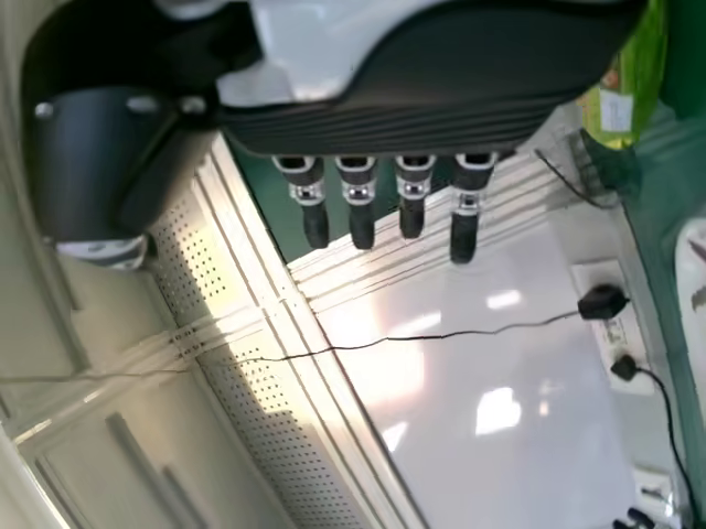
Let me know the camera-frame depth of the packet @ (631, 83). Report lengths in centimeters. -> 17.4 centimeters.
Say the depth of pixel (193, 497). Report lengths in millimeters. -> Pixel (193, 497) sits about 775 millimeters away.
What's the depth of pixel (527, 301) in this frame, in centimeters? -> Estimated at 65.2 centimeters.
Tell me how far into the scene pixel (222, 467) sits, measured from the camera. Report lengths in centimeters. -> Pixel (222, 467) sits about 87.9 centimeters away.
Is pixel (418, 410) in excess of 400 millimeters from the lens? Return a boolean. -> true
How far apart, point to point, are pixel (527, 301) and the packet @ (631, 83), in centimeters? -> It's about 51.5 centimeters.
